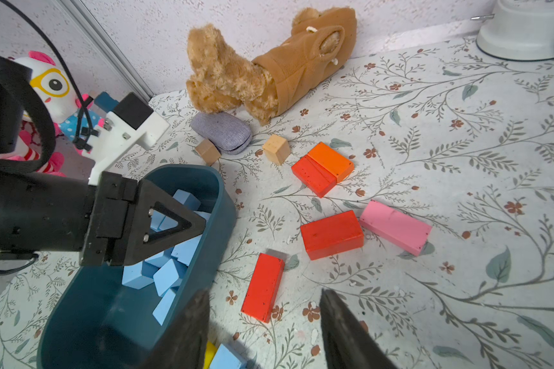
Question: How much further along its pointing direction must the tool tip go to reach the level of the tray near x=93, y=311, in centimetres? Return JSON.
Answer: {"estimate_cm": 11.4}

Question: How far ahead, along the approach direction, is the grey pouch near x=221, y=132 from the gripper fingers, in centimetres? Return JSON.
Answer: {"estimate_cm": 30.4}

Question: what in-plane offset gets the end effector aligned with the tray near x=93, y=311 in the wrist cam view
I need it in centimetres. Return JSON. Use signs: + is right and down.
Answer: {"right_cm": -22.4, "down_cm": 17.9}

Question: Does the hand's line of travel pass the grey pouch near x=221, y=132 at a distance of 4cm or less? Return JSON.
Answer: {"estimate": false}

